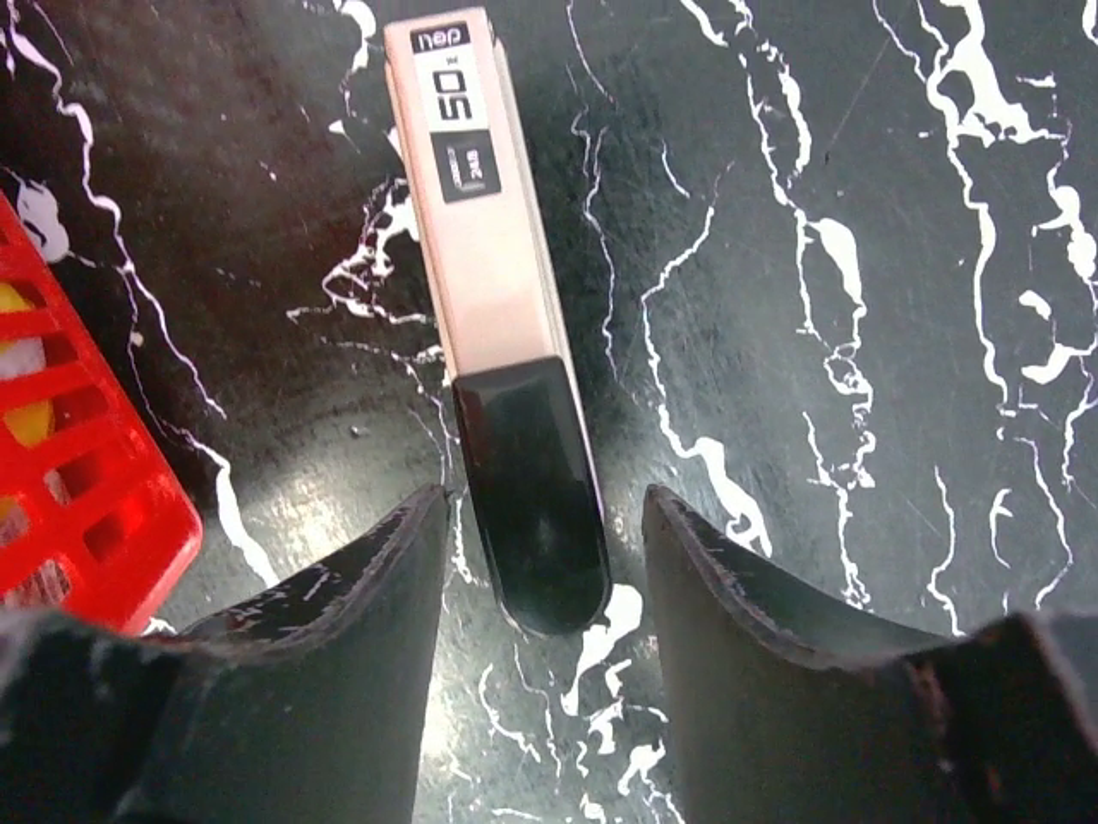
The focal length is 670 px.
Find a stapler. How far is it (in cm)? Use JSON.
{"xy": [448, 76], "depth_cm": 14.8}
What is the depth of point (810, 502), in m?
0.215
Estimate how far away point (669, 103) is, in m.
0.188
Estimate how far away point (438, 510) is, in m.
0.133
